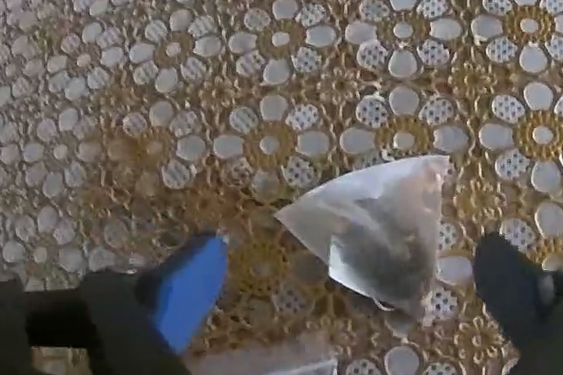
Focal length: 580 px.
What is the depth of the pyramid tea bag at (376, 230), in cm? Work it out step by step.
Physical span: about 5.1 cm
Opposite edges: (275, 217), (440, 239)
Span in pixels = sqrt((440 - 275)^2 + (239 - 217)^2) = 166 px
Depth = focal length * physical span / span in pixels = 580 * 5.1 / 166 = 17.8 cm
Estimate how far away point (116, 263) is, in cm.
19.7
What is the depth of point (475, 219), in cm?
18.3
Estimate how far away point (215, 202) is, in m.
0.20
